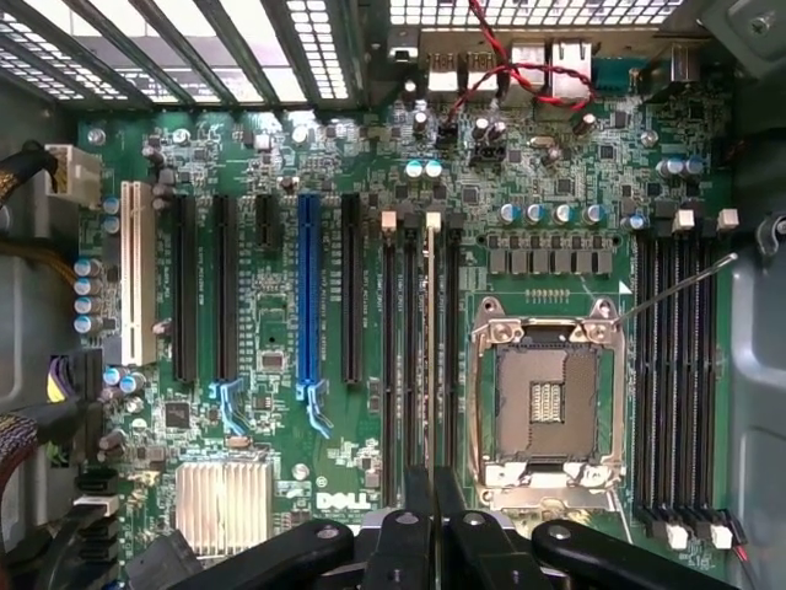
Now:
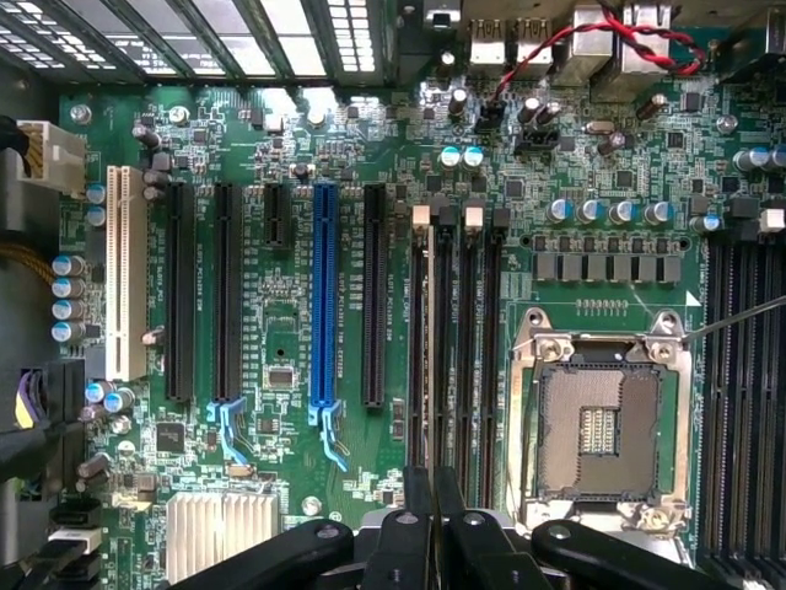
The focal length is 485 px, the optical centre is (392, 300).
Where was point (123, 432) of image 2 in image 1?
[136, 410]
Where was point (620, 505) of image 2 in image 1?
[566, 466]
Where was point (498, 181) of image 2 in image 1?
[456, 189]
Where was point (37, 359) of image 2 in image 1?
[62, 348]
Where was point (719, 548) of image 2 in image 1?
[650, 501]
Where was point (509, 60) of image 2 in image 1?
[460, 88]
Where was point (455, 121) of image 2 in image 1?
[418, 138]
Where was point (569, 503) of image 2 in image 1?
[522, 465]
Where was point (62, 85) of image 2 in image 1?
[80, 112]
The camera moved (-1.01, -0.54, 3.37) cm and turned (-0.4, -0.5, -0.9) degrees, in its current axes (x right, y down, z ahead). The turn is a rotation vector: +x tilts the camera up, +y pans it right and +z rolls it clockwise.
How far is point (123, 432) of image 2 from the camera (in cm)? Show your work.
Match in image 1: (136, 410)
Lens distortion: small
Corrected for the turn = (136, 410) rotated by (0.4, 0.5, 0.9) degrees = (140, 402)
Shift in y = 402 - 432 = -30 px
Pixels from centre = 402 - 300 = 102 px
Depth = (focal length * move down - pixels from centre * move ahead) / shift = (485 * (-0.54) - 102 * 3.37) / (-30) = (-261.9 - 343.74) / (-30) = -605.64 / (-30) = 20.2 cm
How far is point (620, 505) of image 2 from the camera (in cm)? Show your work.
Match in image 1: (566, 466)
Lens distortion: small
Corrected for the turn = (566, 466) rotated by (0.4, 0.5, 0.9) degrees = (568, 465)
Shift in x = 568 - 620 = -52 px
Pixels from centre = 568 - 392 = 176 px
Depth = (focal length * move right - pixels from centre * move ahead) / shift = (485 * (-1.01) - 176 * 3.37) / (-52) = (-489.85 - 593.12) / (-52) = -1082.97 / (-52) = 20.8 cm
